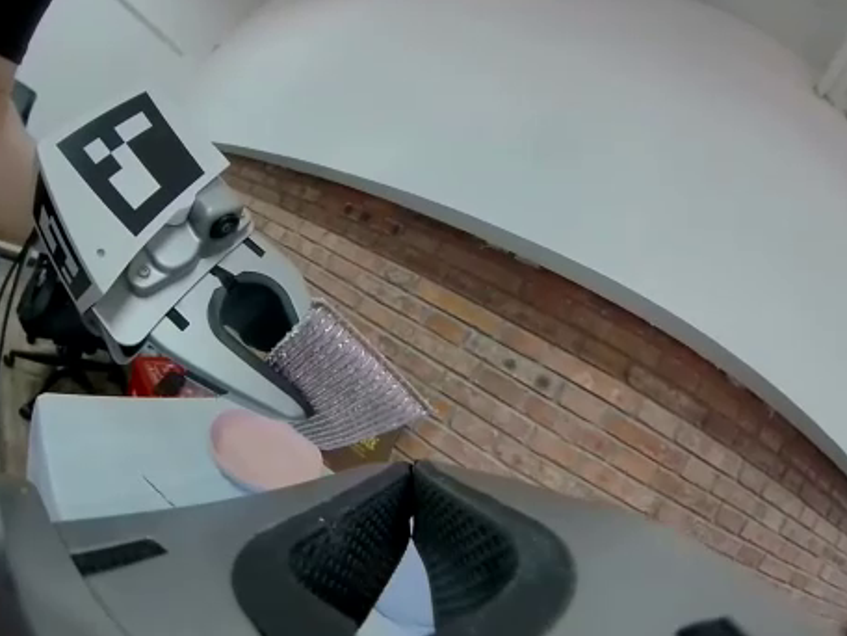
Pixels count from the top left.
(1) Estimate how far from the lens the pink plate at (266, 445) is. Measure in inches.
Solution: Depth: 21.8 inches.
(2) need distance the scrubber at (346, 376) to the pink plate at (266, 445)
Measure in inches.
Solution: It comes to 21.9 inches.
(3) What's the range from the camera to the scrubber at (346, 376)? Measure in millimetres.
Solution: Close to 147 millimetres.
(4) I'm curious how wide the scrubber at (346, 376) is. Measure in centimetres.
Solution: Probably around 7.9 centimetres.
